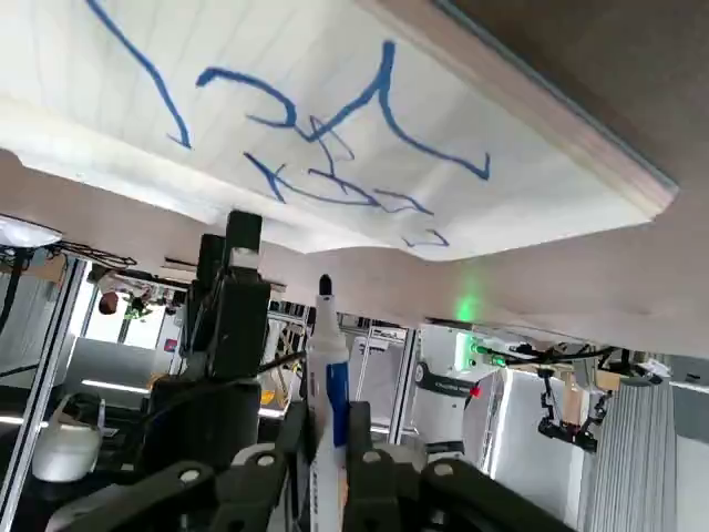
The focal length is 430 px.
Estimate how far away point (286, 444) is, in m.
0.117
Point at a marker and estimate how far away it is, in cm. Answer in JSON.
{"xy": [328, 357], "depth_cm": 14.2}
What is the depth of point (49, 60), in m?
0.125
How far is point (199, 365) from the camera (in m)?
0.276
